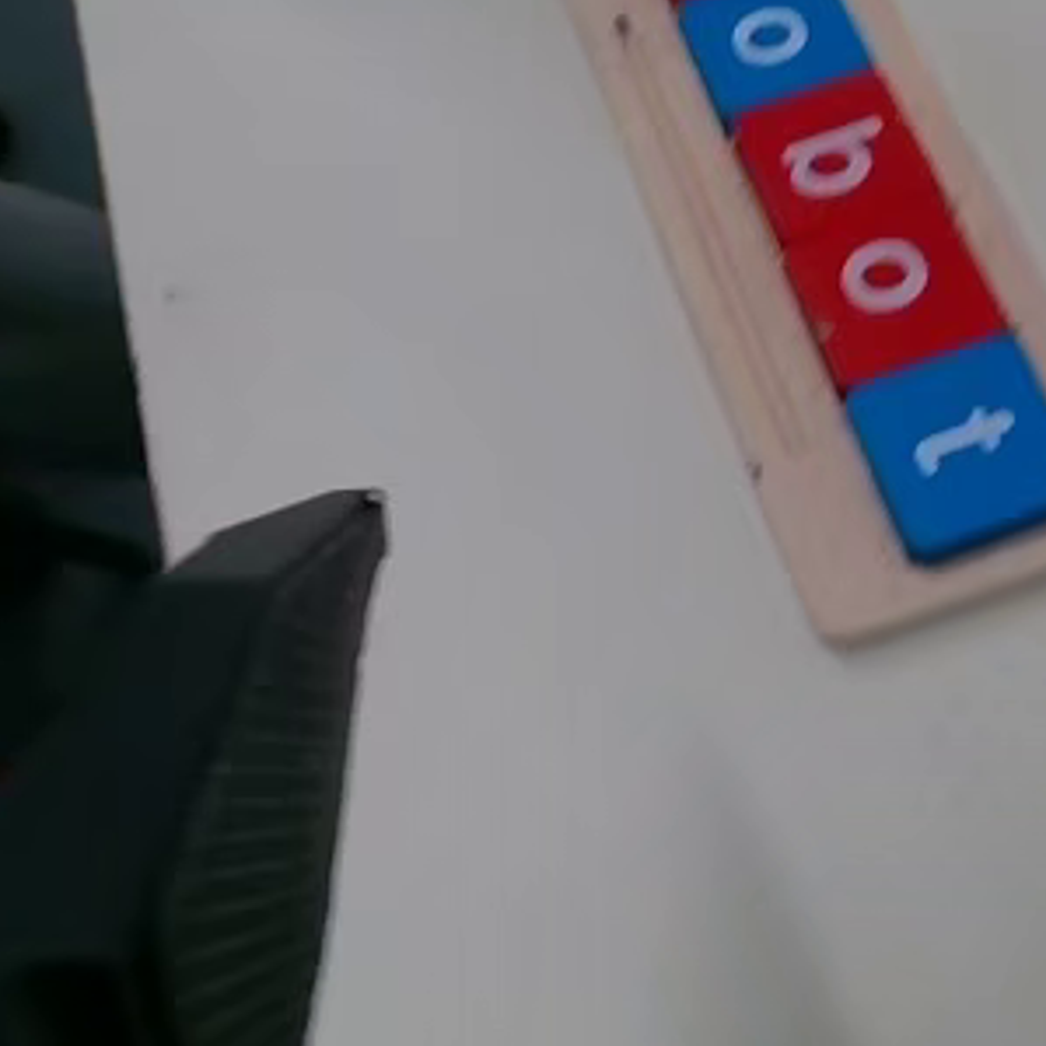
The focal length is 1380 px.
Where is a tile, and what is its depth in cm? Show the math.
Location: (967, 449)
Edge pixels: (933, 361), (1004, 532)
Span in the image = sqrt((1004 - 933)^2 + (532 - 361)^2) = 185 px
Actual span ≈ 3.2 cm
Distance from the camera = focal length * actual span / span in the image = 1380 * 3.2 / 185 = 23.9 cm
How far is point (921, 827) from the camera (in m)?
0.216
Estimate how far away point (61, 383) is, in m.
0.506
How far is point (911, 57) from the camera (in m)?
0.277
